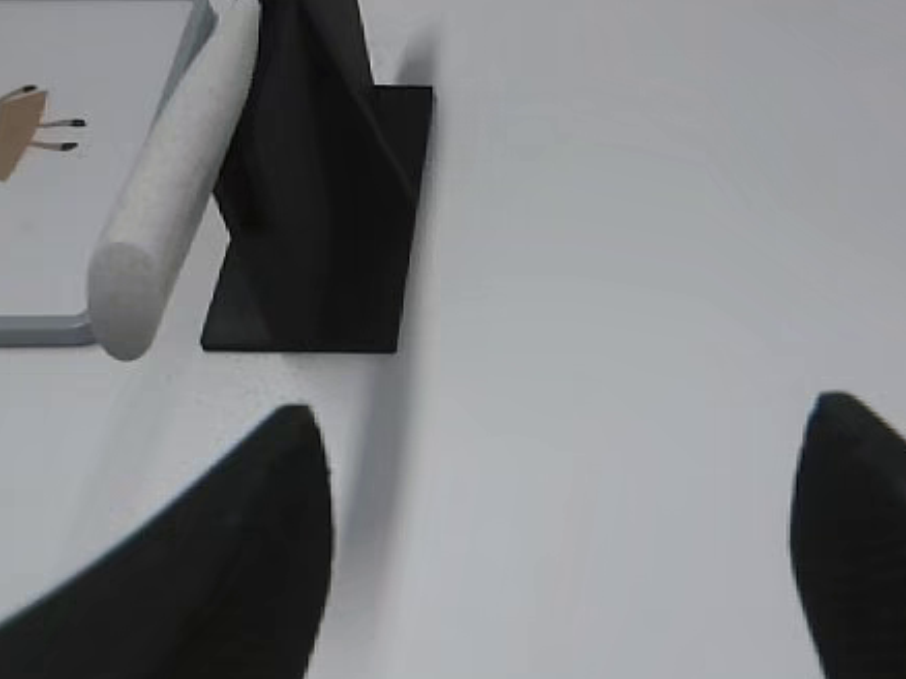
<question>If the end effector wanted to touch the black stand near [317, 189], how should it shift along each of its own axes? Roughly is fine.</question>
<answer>Left by 92 millimeters; down by 62 millimeters; forward by 276 millimeters.</answer>
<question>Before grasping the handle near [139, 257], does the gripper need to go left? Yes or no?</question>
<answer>Yes.</answer>
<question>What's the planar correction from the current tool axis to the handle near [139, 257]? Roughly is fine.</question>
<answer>Left by 103 millimeters; down by 28 millimeters.</answer>
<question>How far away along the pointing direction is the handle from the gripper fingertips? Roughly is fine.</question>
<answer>Around 133 millimeters.</answer>
